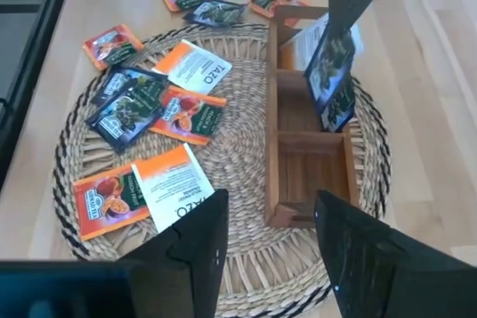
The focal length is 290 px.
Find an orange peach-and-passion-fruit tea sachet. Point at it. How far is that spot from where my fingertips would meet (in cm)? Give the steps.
Where the fingertips would meet: pixel (275, 209), depth ≈ 10.9 cm
Orange peach-and-passion-fruit tea sachet: pixel (109, 199), depth ≈ 29.4 cm
Forward = object depth - fingertip depth = 29.4 - 10.9 = 18.5 cm
Right of the fingertips ≈ -15.0 cm
Down from the fingertips ≈ 2.2 cm
Total distance = sqrt(forward^2 + right^2 + down^2) = sqrt(18.5^2 + (-15.0)^2 + 2.2^2) = 23.9 cm
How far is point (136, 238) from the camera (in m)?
0.287
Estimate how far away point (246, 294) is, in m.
0.267
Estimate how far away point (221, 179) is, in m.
0.313
